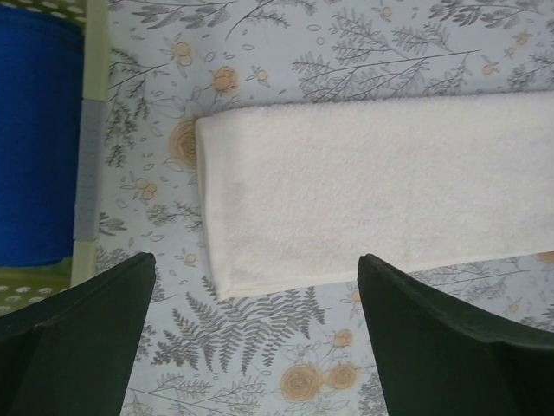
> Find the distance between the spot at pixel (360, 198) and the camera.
33 cm
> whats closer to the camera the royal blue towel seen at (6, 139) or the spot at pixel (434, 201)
the royal blue towel seen at (6, 139)
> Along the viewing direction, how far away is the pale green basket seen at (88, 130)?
20 cm
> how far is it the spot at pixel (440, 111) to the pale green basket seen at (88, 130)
28 cm
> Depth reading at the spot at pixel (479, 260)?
37 cm
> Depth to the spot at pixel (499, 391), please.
6 cm
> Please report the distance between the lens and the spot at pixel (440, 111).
33 cm
